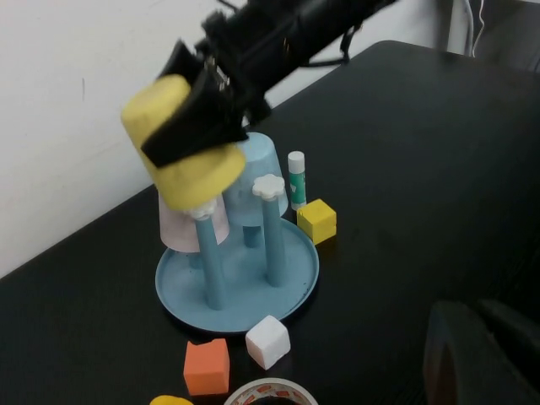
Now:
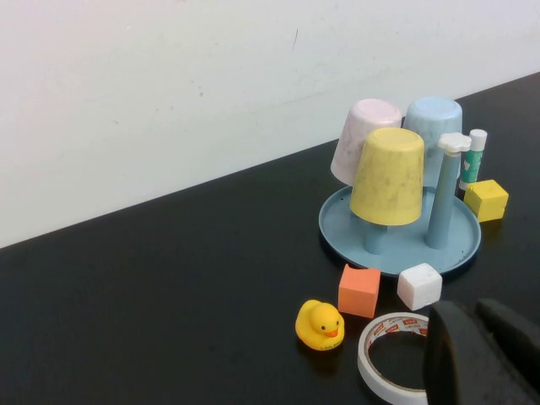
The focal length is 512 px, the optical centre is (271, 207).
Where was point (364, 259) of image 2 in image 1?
[209, 320]
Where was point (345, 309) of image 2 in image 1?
[197, 391]
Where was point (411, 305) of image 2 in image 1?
[263, 365]
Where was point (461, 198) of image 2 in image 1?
[295, 223]
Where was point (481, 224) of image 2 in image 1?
[317, 246]
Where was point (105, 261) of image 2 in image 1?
out of view
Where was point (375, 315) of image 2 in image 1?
[230, 389]
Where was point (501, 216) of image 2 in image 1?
[335, 233]
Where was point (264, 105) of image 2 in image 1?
[66, 166]
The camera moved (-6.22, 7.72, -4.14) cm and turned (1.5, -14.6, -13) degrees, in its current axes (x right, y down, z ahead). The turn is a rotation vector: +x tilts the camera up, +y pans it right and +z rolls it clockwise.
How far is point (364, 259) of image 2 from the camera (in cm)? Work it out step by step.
Same point in image 1: (209, 320)
Lens distortion: small
Without the rotation = (209, 320) rotated by (-1.5, 14.6, 13) degrees = (314, 331)
Disparity in y = 331 - 259 = 72 px
Pixels from centre = 331 - 207 = 124 px
Depth = (focal length * move down - pixels from centre * move ahead) / disparity = (512 * 7.72 - 124 * (-4.14)) / 72 = (3952.64 - (-513.36)) / 72 = 4466 / 72 = 62.0 cm
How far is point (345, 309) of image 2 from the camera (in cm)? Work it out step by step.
Same point in image 1: (197, 391)
Lens distortion: small
Without the rotation = (197, 391) rotated by (-1.5, 14.6, 13) degrees = (286, 397)
Disparity in y = 397 - 309 = 88 px
Pixels from centre = 397 - 207 = 190 px
Depth = (focal length * move down - pixels from centre * move ahead) / disparity = (512 * 7.72 - 190 * (-4.14)) / 88 = (3952.64 - (-786.6)) / 88 = 4739.24 / 88 = 53.9 cm
